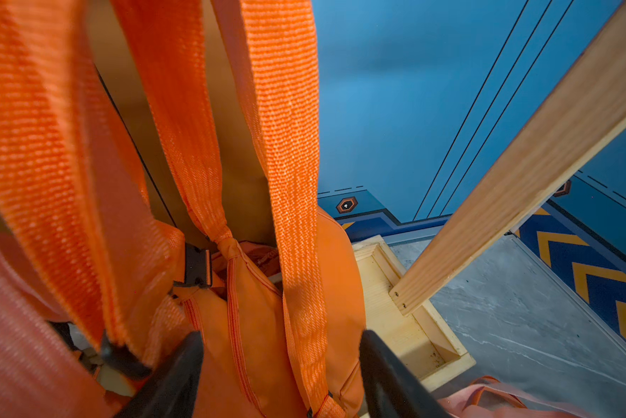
pre-approach fingertip alignment for the orange bag near x=40, y=136 (mm; positive means left and down): [54, -77]
